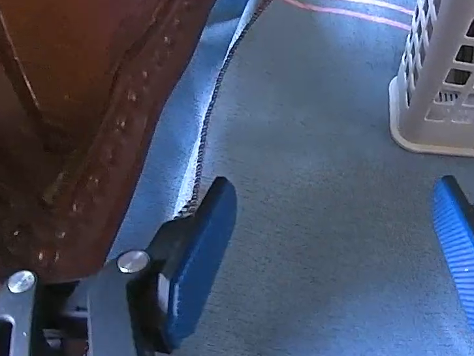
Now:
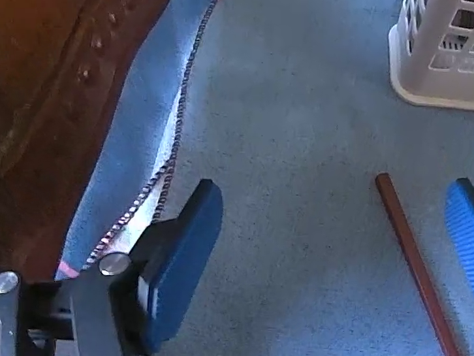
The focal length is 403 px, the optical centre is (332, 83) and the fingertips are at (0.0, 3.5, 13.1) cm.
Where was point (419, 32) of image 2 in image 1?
[416, 88]
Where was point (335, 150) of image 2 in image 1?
[339, 193]
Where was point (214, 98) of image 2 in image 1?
[231, 146]
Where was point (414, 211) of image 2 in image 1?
[413, 248]
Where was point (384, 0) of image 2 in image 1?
[385, 54]
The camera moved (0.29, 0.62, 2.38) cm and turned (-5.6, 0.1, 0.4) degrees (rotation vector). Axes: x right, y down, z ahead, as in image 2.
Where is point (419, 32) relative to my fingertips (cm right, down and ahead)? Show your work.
In image 1: (416, 88)
Lens distortion: small
With the camera's turn undone = (416, 88) rotated by (5.6, -0.1, -0.4) degrees = (415, 48)
Shift in y = 48 - 32 = 16 px
Pixels from centre = 48 - 83 = -35 px
Depth = (focal length · move down - pixels from centre · move ahead) / shift = (403 · 0.62 - (-35) · 2.38) / 16 = (249.86 - (-83.3)) / 16 = 333.16 / 16 = 20.8 cm
Right of the camera = (x - centre x) · depth / focal length = (419 - 332) · 20.8 / 403 = 4.5 cm
Down from the camera = (y - centre y) · depth / focal length = (32 - 83) · 20.8 / 403 = -2.6 cm
From the fingertips = (right, down, depth) - fingertips = (4.5, -2.6, 20.8) - (0.0, 3.5, 13.1) = (4.5, -6.1, 7.7) cm
Between the fingers? no
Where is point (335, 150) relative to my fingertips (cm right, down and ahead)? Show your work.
In image 1: (339, 193)
Lens distortion: small
With the camera's turn undone = (339, 193) rotated by (5.6, -0.1, -0.4) degrees = (339, 152)
Shift in x = 339 - 335 = 4 px, too small to triangulate
Depth by eye ≈ 20.9 cm
Right of the camera = (x - centre x) · depth / focal length = (335 - 332) · 20.9 / 403 = 0.2 cm
Down from the camera = (y - centre y) · depth / focal length = (150 - 83) · 20.9 / 403 = 3.5 cm
From the fingertips = (right, down, depth) - fingertips = (0.2, 3.5, 20.9) - (0.0, 3.5, 13.1) = (0.2, 0.0, 7.8) cm
Between the fingers? no
